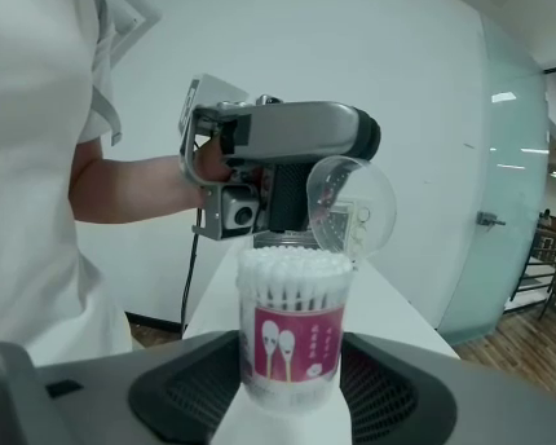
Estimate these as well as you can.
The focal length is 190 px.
[request] For this image, determine the depth of point [157, 263]. Report lengths in cm. Reply in plain English.
[reply] The camera sees point [157, 263] at a depth of 110.9cm.
[request] Ranking point [232, 192] and point [396, 229] by distance from the camera, which comes out farther? Reply in plain English.
[reply] Depth comparison of point [232, 192] and point [396, 229]: the farther is point [396, 229].
[request] Need to know if point [296, 83] is further from the camera than point [188, 162].
[reply] yes
[request] How far away from the viewer does point [167, 280] sit, in cm? Reply in plain English.
[reply] Point [167, 280] is at a depth of 113.5cm.
[request] Point [136, 336] is how far from the camera, in cm? Reply in plain English.
[reply] From the lens, point [136, 336] is about 119.7cm away.
[request] In three-dimensional space, how far apart are point [188, 162] and point [232, 192], in cm? Reply in plain English.
[reply] The distance from point [188, 162] to point [232, 192] is 4.5cm.
